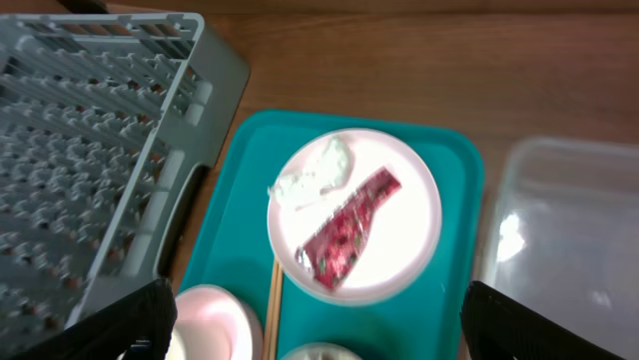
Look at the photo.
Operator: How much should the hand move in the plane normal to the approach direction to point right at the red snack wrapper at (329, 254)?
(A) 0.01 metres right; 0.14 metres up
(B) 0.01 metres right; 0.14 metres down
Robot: (B)
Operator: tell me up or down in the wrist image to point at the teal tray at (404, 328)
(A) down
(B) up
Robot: (A)
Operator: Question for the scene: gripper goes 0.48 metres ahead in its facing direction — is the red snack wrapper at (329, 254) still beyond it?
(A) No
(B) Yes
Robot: (A)
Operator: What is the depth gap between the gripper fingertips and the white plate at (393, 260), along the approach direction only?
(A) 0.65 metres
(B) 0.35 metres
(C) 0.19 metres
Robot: (C)
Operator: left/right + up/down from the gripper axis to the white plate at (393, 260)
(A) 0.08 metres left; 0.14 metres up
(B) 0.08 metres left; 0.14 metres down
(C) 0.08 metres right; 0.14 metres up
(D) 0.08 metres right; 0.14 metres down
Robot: (D)
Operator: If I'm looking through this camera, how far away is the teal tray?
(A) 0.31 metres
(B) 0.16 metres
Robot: (A)
